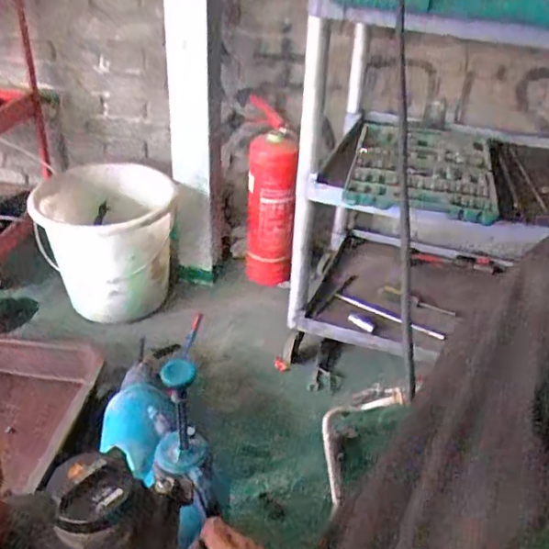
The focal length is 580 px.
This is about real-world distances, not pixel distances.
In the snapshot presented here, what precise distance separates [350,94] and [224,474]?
95.3 centimetres

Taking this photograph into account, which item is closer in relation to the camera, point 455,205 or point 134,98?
point 455,205

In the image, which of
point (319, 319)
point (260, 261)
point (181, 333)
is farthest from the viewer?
point (260, 261)

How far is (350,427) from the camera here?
117.0 cm

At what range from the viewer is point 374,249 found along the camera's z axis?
1863 mm

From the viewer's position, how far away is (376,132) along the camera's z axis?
1.546m

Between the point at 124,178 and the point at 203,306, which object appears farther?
the point at 203,306

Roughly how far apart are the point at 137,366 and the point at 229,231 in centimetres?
68.3

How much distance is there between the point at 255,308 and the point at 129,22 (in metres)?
0.826

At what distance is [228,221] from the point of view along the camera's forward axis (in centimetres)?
179.9

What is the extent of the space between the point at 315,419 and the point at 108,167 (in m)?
0.803

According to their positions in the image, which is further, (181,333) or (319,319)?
(181,333)

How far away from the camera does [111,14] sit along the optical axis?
4.536 ft

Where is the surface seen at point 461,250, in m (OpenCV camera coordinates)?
(0.576, -0.075, 1.777)

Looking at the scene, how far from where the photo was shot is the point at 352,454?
3.740ft

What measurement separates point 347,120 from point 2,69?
0.931 meters

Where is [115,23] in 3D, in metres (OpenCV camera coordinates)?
(-0.387, -0.609, 1.398)

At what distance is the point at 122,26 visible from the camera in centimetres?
140.5

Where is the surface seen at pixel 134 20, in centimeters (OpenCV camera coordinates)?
(-33.5, -60.7, 137.8)

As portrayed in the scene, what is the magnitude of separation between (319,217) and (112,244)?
0.738 meters

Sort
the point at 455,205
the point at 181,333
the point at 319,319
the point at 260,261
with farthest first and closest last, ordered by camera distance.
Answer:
the point at 260,261 → the point at 181,333 → the point at 319,319 → the point at 455,205

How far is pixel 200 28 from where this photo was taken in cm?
115.3

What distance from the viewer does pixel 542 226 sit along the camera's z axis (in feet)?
3.729
